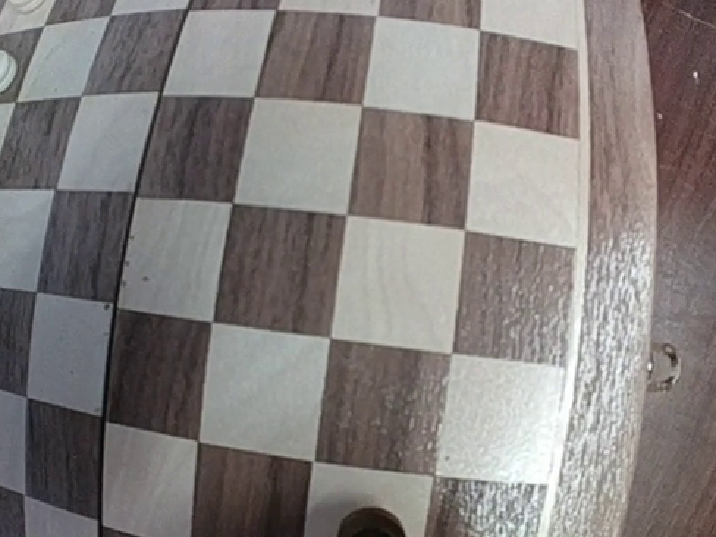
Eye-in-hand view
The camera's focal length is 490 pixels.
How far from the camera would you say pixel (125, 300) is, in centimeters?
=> 12.1 cm.
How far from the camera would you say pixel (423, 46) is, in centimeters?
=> 12.9 cm.
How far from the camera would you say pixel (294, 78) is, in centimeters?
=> 12.8 cm.
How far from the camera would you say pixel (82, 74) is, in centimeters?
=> 13.3 cm.
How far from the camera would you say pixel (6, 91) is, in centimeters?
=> 13.5 cm.
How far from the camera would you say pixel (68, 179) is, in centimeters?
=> 12.7 cm.
